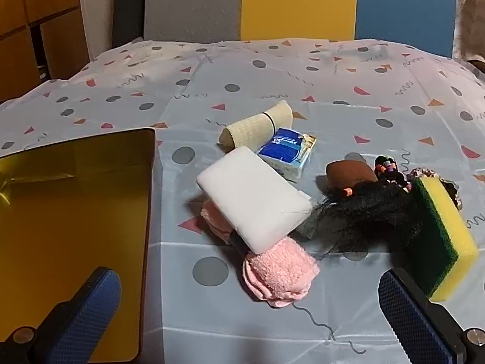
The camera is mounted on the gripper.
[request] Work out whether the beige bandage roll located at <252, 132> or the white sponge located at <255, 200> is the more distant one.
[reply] The beige bandage roll.
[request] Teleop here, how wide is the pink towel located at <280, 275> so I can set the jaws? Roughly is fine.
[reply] 55 millimetres.
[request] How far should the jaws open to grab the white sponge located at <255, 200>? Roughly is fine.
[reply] 56 millimetres.
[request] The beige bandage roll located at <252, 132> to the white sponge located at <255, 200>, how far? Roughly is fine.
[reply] 157 millimetres.
